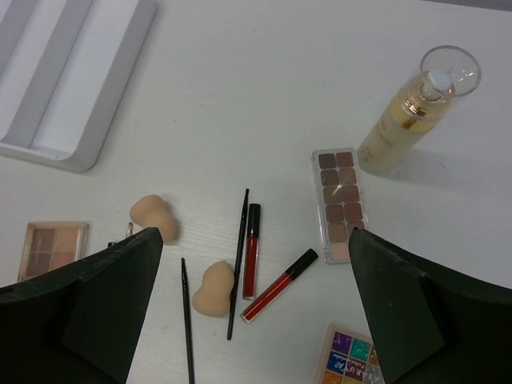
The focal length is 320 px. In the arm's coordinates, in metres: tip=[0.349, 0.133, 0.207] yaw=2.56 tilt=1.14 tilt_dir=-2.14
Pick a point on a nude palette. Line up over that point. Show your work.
Nude palette: pixel (342, 215)
Where the gripper would land: (262, 262)
Offset right in the image ≈ 0.089 m
Offset up in the image ≈ 0.050 m
Image right, in the arm's axes = (cos(yaw), sin(yaw)) = (cos(2.56), sin(2.56)) = (-0.836, 0.549)
Image up, in the arm's axes = (-sin(yaw), cos(yaw)) = (-0.549, -0.836)
Move = offset right · image right + offset up · image up = 0.089 · (-0.836, 0.549) + 0.050 · (-0.549, -0.836) = (-0.102, 0.007) m
New position = tip + move = (0.349, 0.133) + (-0.102, 0.007) = (0.247, 0.140) m
Distance to move = √((-0.102)² + 0.007²) = 0.102 m
Lined up to begin with (within 0.02 m)? 0.102 ≥ 0.02, so no
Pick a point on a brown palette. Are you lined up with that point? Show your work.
Brown palette: pixel (54, 243)
Where the gripper would land: (262, 262)
Offset right in the image ≈ -0.236 m
Offset up in the image ≈ 0.021 m
Image right, in the arm's axes = (cos(yaw), sin(yaw)) = (cos(2.56), sin(2.56)) = (-0.836, 0.549)
Image up, in the arm's axes = (-sin(yaw), cos(yaw)) = (-0.549, -0.836)
Move = offset right · image right + offset up · image up = -0.236 · (-0.836, 0.549) + 0.021 · (-0.549, -0.836) = (0.186, -0.147) m
New position = tip + move = (0.349, 0.133) + (0.186, -0.147) = (0.535, -0.014) m
Distance to move = √(0.186² + (-0.147)²) = 0.237 m
Lined up (within 0.02 m)? 0.237 ≥ 0.02, so no
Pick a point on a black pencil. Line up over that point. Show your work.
Black pencil: pixel (244, 207)
Where the gripper would land: (262, 262)
Offset right in the image ≈ -0.020 m
Offset up in the image ≈ 0.061 m
Image right, in the arm's axes = (cos(yaw), sin(yaw)) = (cos(2.56), sin(2.56)) = (-0.836, 0.549)
Image up, in the arm's axes = (-sin(yaw), cos(yaw)) = (-0.549, -0.836)
Move = offset right · image right + offset up · image up = -0.020 · (-0.836, 0.549) + 0.061 · (-0.549, -0.836) = (-0.017, -0.062) m
New position = tip + move = (0.349, 0.133) + (-0.017, -0.062) = (0.332, 0.071) m
Distance to move = √((-0.017)² + (-0.062)²) = 0.064 m
Lined up to begin with (within 0.02 m)? 0.064 ≥ 0.02, so no
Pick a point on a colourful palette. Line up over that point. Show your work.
Colourful palette: pixel (349, 362)
Where the gripper would land: (262, 262)
Offset right in the image ≈ 0.085 m
Offset up in the image ≈ -0.098 m
Image right, in the arm's axes = (cos(yaw), sin(yaw)) = (cos(2.56), sin(2.56)) = (-0.836, 0.549)
Image up, in the arm's axes = (-sin(yaw), cos(yaw)) = (-0.549, -0.836)
Move = offset right · image right + offset up · image up = 0.085 · (-0.836, 0.549) + (-0.098) · (-0.549, -0.836) = (-0.017, 0.129) m
New position = tip + move = (0.349, 0.133) + (-0.017, 0.129) = (0.332, 0.262) m
Distance to move = √((-0.017)² + 0.129²) = 0.130 m
Lined up to begin with (within 0.02 m)? 0.130 ≥ 0.02, so no
